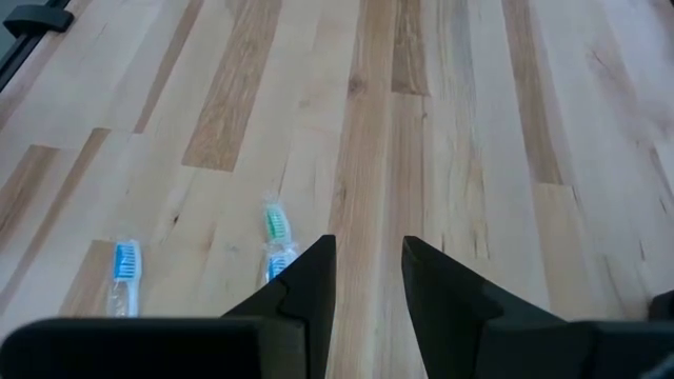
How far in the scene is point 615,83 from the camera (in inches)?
14.58

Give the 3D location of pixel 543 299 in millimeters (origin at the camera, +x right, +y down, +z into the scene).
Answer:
(158, 83, 259)

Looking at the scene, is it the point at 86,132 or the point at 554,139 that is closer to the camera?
the point at 86,132

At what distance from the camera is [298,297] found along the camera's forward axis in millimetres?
67

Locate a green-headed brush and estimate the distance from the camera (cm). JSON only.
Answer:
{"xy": [276, 225], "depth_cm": 26.8}

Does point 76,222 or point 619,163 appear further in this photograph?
point 619,163

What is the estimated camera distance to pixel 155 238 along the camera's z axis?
0.860ft

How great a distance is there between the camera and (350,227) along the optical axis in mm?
276

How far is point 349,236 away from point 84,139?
0.25 metres

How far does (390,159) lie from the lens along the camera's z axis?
30.8 centimetres

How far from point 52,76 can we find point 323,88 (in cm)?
26.3

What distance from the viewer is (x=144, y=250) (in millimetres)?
258

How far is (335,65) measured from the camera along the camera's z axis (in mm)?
357

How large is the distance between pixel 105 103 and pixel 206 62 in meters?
0.10

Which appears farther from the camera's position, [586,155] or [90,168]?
[586,155]

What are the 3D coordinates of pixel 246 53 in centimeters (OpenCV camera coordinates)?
(-9.5, -14.4, 35.7)

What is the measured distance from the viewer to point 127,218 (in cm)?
26.8

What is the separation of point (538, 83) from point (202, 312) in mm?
390
